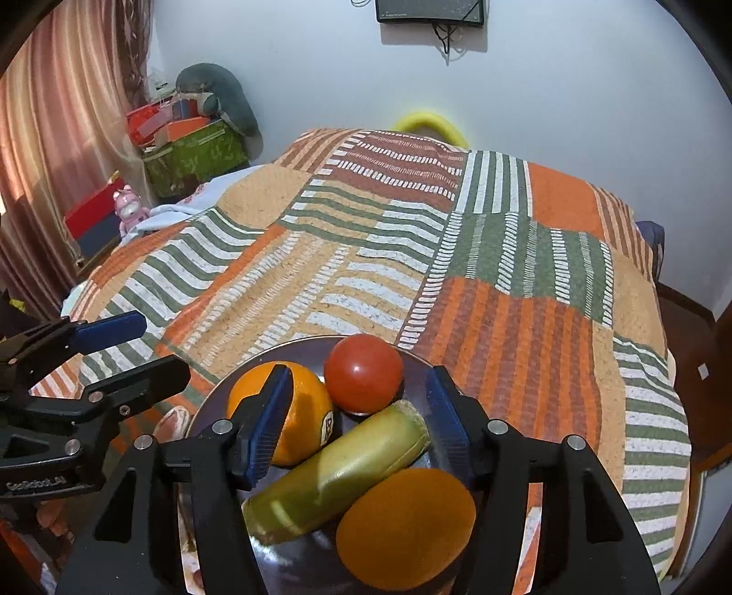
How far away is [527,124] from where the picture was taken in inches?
31.17

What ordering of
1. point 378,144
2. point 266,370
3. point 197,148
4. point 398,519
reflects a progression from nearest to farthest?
1. point 398,519
2. point 266,370
3. point 378,144
4. point 197,148

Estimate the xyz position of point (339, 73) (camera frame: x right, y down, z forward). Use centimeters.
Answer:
(-8.2, -99.1, 91.9)

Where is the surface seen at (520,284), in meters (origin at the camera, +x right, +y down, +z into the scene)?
(0.156, -0.018, 0.241)

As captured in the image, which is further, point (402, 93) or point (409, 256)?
point (402, 93)

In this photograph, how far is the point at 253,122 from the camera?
1.18 metres

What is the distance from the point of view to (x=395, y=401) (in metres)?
0.16

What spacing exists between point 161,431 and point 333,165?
1.272 feet

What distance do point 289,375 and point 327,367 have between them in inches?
2.10

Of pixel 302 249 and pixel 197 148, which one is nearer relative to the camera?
pixel 302 249

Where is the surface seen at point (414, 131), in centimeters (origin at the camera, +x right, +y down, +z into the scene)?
(23.2, -71.1, 100.2)

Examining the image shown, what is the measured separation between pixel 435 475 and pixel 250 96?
64.69 inches

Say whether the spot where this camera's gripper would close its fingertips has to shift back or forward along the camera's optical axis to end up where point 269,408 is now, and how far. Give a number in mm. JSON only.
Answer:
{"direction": "back", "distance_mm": 41}

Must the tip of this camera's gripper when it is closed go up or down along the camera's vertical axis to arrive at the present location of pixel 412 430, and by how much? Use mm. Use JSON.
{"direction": "down", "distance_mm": 29}

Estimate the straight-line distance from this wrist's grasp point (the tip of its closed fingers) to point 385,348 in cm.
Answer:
4.0

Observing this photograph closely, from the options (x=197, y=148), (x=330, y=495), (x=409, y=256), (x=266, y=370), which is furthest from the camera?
(x=197, y=148)

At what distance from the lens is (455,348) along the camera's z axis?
8.17 inches

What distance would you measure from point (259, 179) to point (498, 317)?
367mm

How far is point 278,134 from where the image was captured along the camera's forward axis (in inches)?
49.24

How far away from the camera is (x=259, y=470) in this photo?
0.07 m

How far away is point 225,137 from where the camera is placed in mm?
1196

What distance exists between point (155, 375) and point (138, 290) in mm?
215

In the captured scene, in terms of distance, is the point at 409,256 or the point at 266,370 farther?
the point at 409,256

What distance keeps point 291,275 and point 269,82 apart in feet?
4.42

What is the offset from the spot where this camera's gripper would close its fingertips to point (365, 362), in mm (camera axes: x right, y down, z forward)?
(3, -4, 26)

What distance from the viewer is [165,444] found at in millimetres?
65

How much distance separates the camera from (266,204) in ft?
1.16
